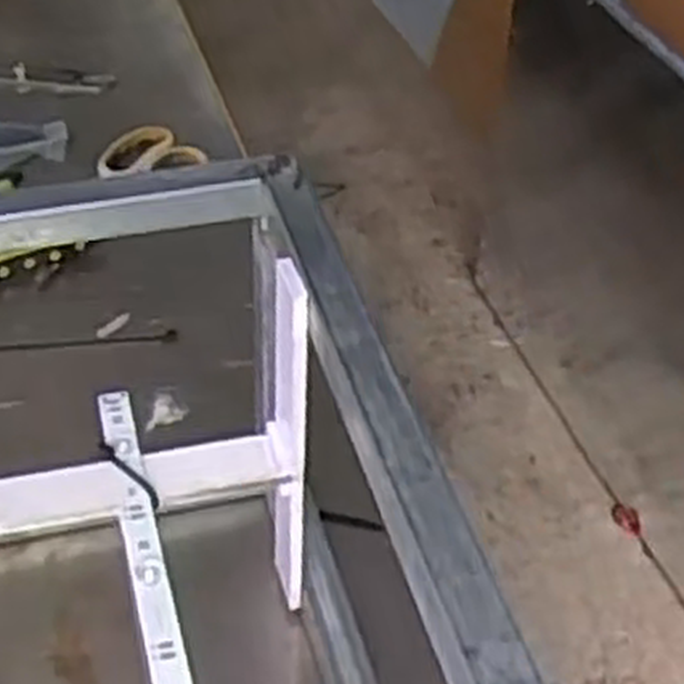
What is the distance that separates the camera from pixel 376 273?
1.983 m

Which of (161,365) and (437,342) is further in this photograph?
(437,342)

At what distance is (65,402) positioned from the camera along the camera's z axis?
69.1cm

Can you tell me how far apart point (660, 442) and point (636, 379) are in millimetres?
135

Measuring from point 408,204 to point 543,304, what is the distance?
0.332 meters

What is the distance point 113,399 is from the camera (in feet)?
1.786

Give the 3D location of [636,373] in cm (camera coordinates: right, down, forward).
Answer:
(43.5, 4.4, 179.5)

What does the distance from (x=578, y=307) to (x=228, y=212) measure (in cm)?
146.0

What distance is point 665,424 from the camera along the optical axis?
169.4cm

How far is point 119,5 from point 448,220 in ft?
3.589

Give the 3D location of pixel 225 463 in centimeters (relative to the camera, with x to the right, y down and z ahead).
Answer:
(-5.2, 5.3, 52.7)

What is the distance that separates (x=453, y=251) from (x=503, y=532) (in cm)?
59.2

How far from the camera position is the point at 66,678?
0.560 m

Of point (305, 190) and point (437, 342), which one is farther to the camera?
point (437, 342)

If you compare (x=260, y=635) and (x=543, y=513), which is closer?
(x=260, y=635)

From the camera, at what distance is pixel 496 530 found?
5.177 feet

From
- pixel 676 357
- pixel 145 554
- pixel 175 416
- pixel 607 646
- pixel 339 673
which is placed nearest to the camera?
pixel 145 554

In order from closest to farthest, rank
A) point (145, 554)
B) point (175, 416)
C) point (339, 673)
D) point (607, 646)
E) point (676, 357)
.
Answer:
1. point (145, 554)
2. point (339, 673)
3. point (175, 416)
4. point (607, 646)
5. point (676, 357)

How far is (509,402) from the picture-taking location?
1.772 metres

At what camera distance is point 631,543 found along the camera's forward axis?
157.1cm

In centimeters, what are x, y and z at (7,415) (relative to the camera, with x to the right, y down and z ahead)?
(-19.6, 4.3, 68.7)

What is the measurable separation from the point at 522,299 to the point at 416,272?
0.592ft

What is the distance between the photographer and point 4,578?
597 mm
